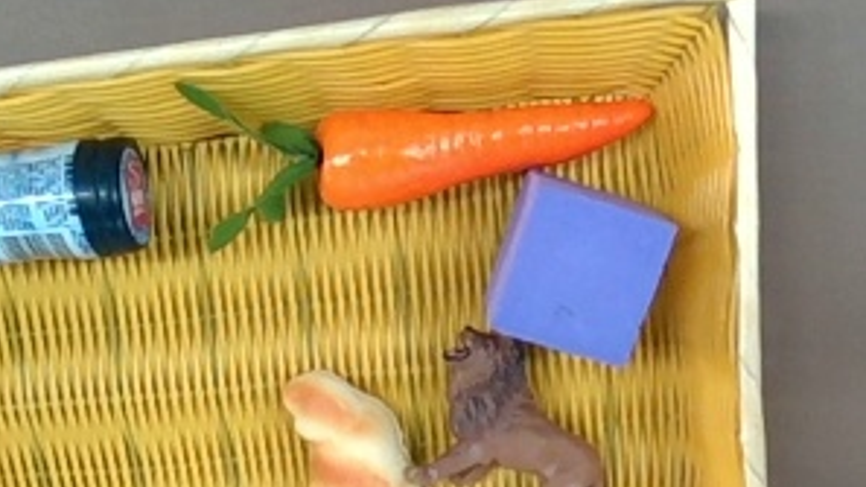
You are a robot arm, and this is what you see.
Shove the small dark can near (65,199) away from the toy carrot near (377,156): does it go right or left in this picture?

left

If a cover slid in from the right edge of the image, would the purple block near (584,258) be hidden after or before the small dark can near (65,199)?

before

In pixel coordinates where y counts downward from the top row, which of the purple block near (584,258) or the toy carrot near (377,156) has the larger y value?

the purple block

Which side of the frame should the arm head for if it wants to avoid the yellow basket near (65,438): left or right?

right

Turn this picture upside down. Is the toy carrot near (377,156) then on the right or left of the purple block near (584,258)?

right

